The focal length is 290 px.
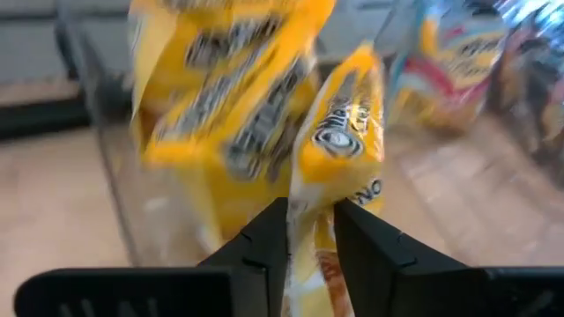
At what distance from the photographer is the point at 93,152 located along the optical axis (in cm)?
19.6

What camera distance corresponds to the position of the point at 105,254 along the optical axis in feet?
0.544

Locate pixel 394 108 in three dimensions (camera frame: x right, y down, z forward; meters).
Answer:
(0.112, -0.054, 0.289)

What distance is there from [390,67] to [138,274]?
0.308 m

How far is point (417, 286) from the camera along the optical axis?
5.2 centimetres

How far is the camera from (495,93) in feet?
1.263

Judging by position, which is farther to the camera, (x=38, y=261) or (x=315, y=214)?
(x=38, y=261)

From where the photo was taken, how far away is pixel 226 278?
0.035 metres

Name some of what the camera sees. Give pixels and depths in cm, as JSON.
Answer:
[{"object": "yellow packet", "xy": [339, 140], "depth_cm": 9.3}]

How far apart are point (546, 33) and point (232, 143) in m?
0.456

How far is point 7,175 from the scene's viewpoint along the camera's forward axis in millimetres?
173

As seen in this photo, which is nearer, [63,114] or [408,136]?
[63,114]

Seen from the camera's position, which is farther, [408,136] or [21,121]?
[408,136]

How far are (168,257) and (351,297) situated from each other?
5.06 inches

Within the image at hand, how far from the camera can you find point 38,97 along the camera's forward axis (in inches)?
7.54

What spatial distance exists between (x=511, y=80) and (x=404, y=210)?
0.263 m

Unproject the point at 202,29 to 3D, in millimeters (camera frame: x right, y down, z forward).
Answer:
(-41, -66, 142)

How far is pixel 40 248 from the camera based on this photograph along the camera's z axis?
158 millimetres
